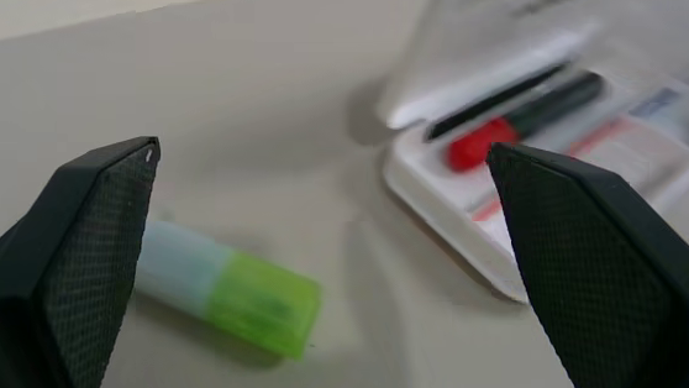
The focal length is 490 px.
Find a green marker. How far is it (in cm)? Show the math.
Position in the image: (226, 284)
Edge pixels: (210, 324), (239, 252)
Size in pixels = sqrt((239 - 210)^2 + (324 - 252)^2) = 78 px
Physical size: about 2.3 cm
Distance = focal length * physical size / size in pixels = 490 * 2.3 / 78 = 14.4 cm
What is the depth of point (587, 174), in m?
0.074
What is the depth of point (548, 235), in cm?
8.0
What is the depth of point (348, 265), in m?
0.172
